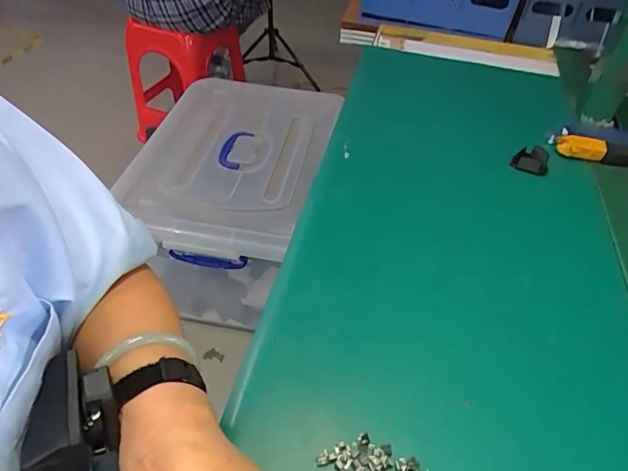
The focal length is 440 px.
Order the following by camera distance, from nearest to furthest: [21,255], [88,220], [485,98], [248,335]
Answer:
[21,255]
[88,220]
[485,98]
[248,335]

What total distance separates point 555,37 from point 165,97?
5.805ft

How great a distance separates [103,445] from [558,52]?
847mm

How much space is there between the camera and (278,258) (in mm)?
862

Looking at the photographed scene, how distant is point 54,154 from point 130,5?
4.433 feet

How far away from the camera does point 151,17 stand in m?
1.415

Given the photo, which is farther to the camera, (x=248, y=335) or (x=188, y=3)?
(x=188, y=3)

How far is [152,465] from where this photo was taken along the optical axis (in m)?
0.216

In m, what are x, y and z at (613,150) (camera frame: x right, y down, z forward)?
(0.345, -0.098, 0.507)

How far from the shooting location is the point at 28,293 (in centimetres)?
24.8

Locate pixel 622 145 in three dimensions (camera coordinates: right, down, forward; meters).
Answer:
(0.353, -0.103, 0.505)

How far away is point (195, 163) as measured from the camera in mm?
1082

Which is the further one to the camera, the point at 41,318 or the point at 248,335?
the point at 248,335

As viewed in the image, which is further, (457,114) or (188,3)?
(188,3)

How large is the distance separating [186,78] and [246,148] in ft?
1.839

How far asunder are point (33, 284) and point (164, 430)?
0.112 metres

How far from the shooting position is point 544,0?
2.298ft

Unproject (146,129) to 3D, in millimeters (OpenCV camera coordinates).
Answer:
(-652, -411, 1711)

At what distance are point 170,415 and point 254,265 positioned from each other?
0.848 m

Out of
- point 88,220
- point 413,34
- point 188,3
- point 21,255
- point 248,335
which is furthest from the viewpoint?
point 188,3

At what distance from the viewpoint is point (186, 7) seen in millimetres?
1360

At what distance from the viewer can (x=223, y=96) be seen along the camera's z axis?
133.4cm

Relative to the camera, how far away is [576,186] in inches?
19.60
